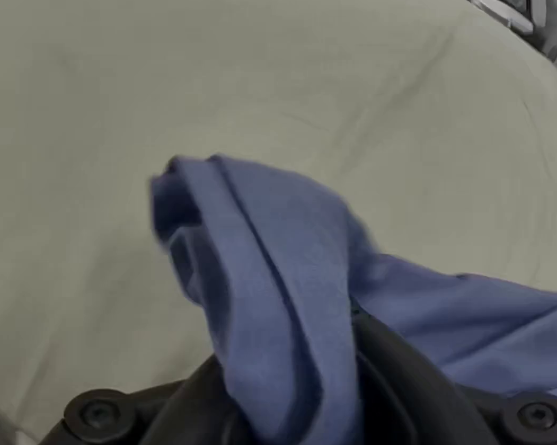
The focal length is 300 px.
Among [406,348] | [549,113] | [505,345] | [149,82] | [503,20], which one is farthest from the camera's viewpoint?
[503,20]

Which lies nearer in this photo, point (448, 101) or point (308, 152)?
point (308, 152)

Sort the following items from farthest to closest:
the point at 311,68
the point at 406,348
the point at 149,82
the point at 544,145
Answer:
1. the point at 544,145
2. the point at 311,68
3. the point at 149,82
4. the point at 406,348

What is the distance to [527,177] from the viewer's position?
290mm

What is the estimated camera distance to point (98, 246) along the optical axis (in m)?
0.168

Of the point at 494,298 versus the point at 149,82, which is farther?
the point at 149,82

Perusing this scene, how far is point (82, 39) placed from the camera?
0.231 metres

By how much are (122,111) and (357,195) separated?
0.197 m

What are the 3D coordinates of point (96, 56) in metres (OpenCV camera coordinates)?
(-0.180, -0.145, 0.225)

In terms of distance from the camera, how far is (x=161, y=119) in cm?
21.5

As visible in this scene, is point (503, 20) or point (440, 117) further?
point (503, 20)

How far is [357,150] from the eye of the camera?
24.2 cm

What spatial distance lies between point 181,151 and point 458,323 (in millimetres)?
214

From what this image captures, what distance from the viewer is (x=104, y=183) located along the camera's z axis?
18.5 cm

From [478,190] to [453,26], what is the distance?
18.21 inches

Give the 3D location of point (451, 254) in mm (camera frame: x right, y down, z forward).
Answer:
(137, 31, 217)

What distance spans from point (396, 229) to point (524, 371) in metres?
0.143

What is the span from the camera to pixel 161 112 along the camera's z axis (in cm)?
21.7

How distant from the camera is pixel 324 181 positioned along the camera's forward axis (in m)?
0.222

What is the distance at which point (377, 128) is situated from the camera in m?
0.259

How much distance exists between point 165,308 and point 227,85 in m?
0.186

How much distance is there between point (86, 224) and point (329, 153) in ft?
0.608

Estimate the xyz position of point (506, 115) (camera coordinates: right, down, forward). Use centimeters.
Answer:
(34.8, -15.1, 34.7)
